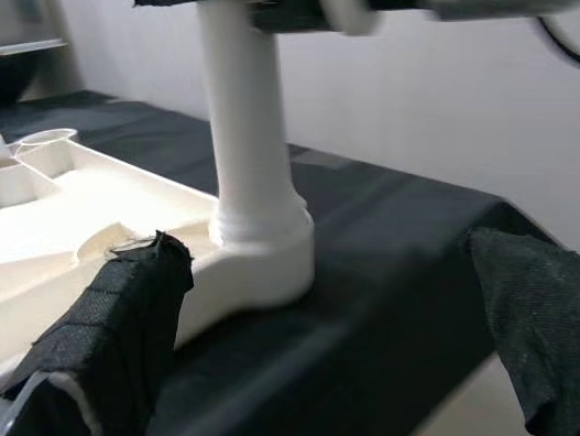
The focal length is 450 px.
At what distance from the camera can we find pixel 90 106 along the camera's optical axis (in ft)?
2.651

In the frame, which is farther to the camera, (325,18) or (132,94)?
(132,94)

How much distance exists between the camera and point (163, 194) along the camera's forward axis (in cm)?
34.1

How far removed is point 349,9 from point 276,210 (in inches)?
4.52

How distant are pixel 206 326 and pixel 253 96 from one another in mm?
121

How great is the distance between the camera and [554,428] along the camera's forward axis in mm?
71

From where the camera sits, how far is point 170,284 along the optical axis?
0.091 m

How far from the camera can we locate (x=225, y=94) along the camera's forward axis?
0.216m

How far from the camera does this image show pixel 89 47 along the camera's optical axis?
0.821 m

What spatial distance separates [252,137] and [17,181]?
0.956 ft

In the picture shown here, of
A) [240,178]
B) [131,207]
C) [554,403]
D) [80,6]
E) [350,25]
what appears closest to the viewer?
[554,403]

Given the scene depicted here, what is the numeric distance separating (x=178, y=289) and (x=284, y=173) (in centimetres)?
15.4

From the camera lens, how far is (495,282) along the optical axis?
9.0 centimetres

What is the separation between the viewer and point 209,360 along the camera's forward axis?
0.218 metres

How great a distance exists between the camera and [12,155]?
422 mm

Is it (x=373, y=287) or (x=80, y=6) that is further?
(x=80, y=6)

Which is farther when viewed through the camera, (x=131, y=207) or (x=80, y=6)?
(x=80, y=6)

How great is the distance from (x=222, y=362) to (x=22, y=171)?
1.009 feet

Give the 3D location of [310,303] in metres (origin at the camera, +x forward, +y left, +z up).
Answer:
(0.252, -0.011, -0.048)

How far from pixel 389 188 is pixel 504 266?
30.1cm

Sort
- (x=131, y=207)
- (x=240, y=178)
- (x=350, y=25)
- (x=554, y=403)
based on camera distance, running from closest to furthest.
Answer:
(x=554, y=403) → (x=350, y=25) → (x=240, y=178) → (x=131, y=207)

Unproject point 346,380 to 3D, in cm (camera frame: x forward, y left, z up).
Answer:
(22.7, -2.8, -8.2)

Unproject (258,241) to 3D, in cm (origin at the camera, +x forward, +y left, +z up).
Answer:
(24.0, 1.7, -1.2)
